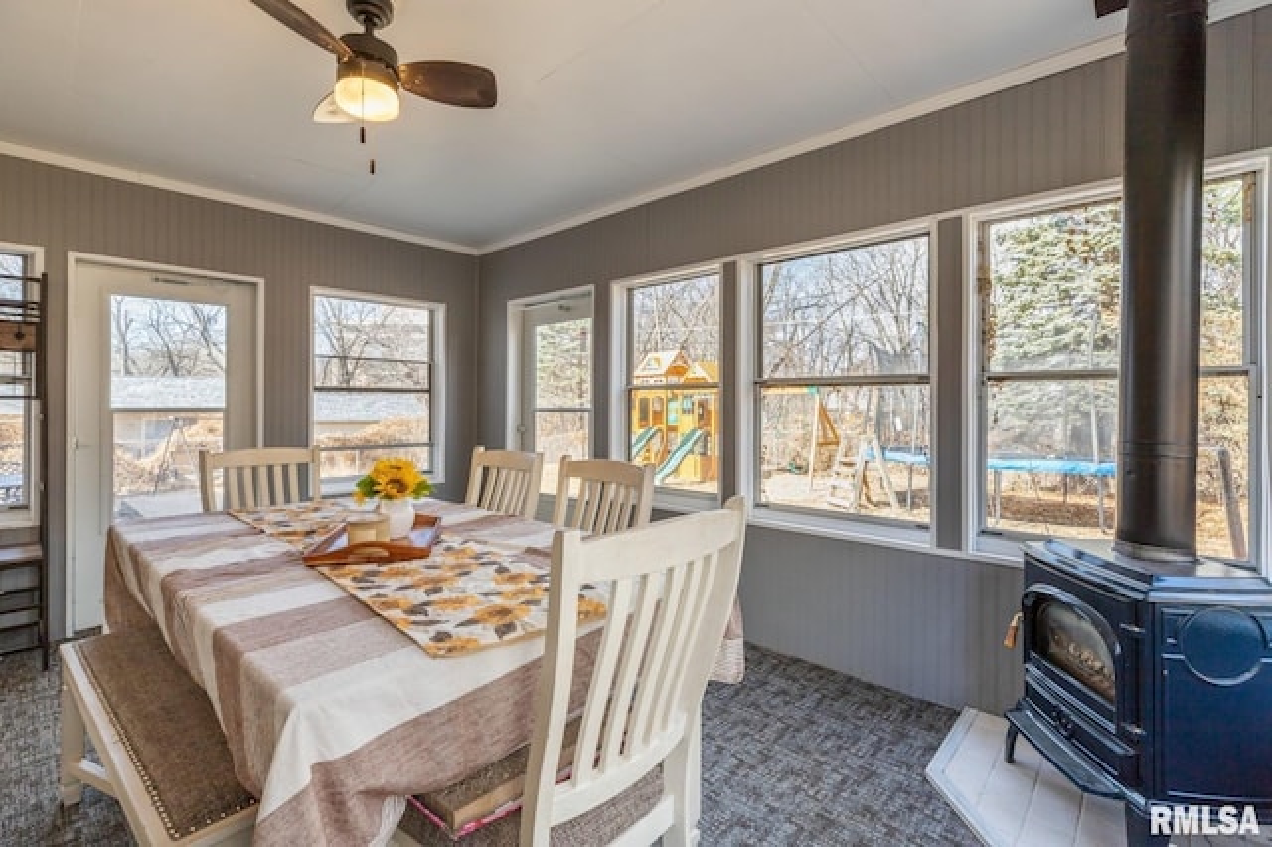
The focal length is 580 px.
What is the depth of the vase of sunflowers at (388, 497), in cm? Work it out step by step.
Edges: (362, 476), (412, 529)
Physical span ~ 23.0 cm
Apparent span = sqrt((412 - 362)**2 + (529 - 476)**2) = 73 px
Distance = focal length * physical span / apparent span = 580 * 23.0 / 73 = 182.7 cm
